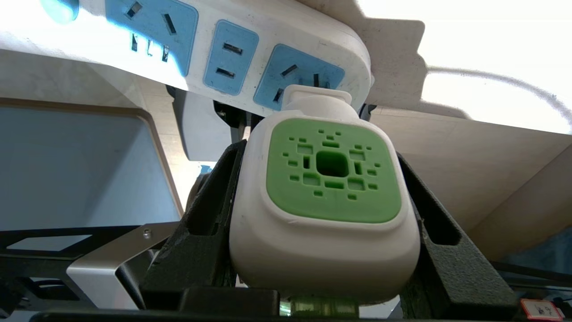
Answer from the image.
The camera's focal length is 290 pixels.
- Give the range difference of the spot at [439, 176] relative to the power strip near [214, 49]. Use a full sentence.
- The depth of the spot at [439, 176] exceeds that of the power strip near [214, 49] by 122.7cm.
- Need the closer of the spot at [33, 289] and the spot at [420, 253] to the camera. Use a full sentence.
- Comparing how far the spot at [33, 289] and the spot at [420, 253] are from the camera, the nearer is the spot at [420, 253].
- If I'm looking through this camera, how far away is the spot at [98, 182]? Use a full sentence.
- The spot at [98, 182] sits 91.6cm from the camera.
